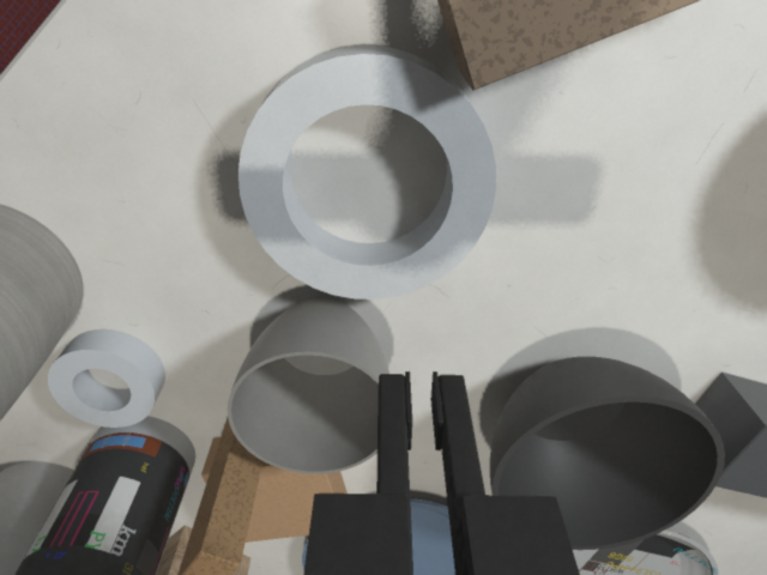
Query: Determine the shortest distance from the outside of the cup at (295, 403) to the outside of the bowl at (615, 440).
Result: about 2.3 inches
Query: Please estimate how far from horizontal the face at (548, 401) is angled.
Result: about 83°
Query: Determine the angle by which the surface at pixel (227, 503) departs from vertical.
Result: about 0°
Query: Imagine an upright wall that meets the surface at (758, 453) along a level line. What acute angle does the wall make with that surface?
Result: about 90°
